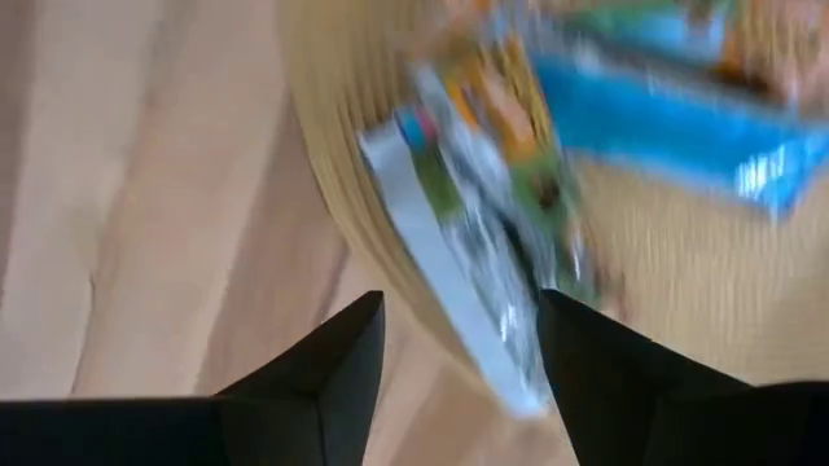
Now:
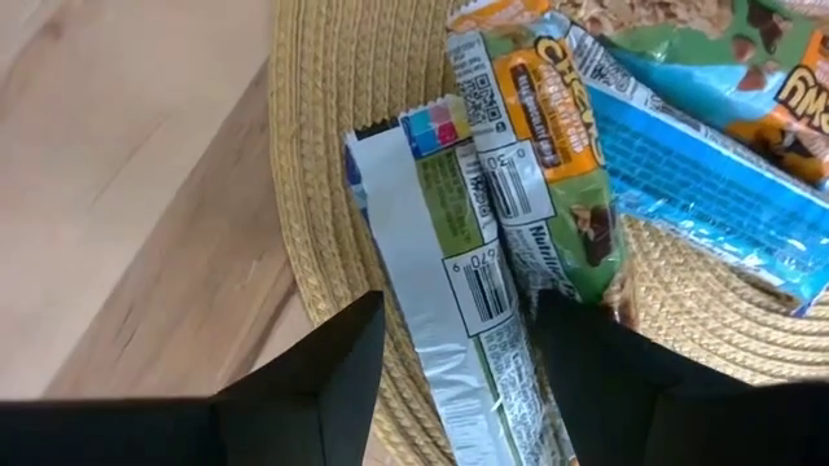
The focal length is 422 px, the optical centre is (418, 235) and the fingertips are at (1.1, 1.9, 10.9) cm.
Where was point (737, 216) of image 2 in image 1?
[695, 145]
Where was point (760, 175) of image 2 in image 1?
[711, 114]
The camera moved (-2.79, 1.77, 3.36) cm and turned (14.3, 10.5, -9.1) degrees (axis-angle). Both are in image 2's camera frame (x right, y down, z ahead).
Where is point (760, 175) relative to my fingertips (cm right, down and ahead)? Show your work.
Same point in image 1: (711, 114)
Lens distortion: small
Corrected for the turn = (711, 114) rotated by (-14.3, -10.5, 9.1) degrees = (608, 265)
Shift in x = 608 - 760 = -152 px
Pixels from centre = 608 - 418 = 190 px
Depth = (focal length * move right - pixels from centre * move ahead) / shift = (422 * (-2.79) - 190 * 3.36) / (-152) = (-1177.38 - 638.4) / (-152) = -1815.78 / (-152) = 11.9 cm
Right of the camera ~ 9.8 cm
Down from the camera ~ -1.7 cm
Offset = (right, down, depth) - fingertips = (9.8, -1.7, 11.9) - (1.1, 1.9, 10.9) = (8.7, -3.6, 1.0) cm
If I closed now, would that point be between the fingertips? no
